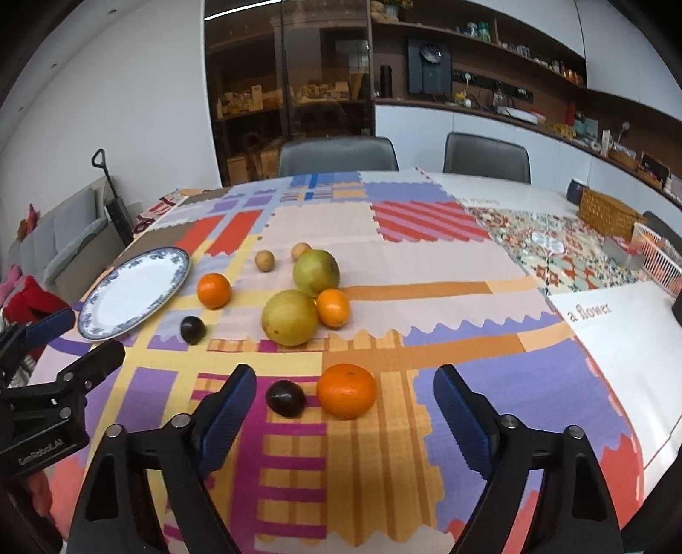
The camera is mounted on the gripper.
Prompt: How far is the small orange near (346, 389) located from the plate near (145, 281), in cm? Number only.
Response: 35

Prompt: Edge to edge, how wide is the small orange near (346, 389), in cm? Number only.
Response: 4

